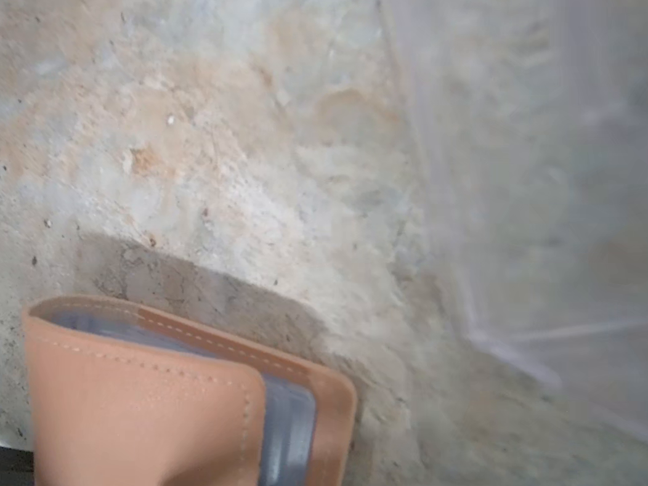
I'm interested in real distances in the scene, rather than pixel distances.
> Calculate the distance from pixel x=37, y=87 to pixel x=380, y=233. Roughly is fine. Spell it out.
ten centimetres
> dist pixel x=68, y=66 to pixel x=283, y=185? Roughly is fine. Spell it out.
seven centimetres
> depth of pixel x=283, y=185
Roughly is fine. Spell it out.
nine centimetres
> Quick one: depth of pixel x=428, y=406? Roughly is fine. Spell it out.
nine centimetres
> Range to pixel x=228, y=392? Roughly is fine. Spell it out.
nine centimetres
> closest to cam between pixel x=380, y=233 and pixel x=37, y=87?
pixel x=380, y=233
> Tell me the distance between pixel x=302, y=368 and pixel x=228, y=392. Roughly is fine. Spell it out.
two centimetres
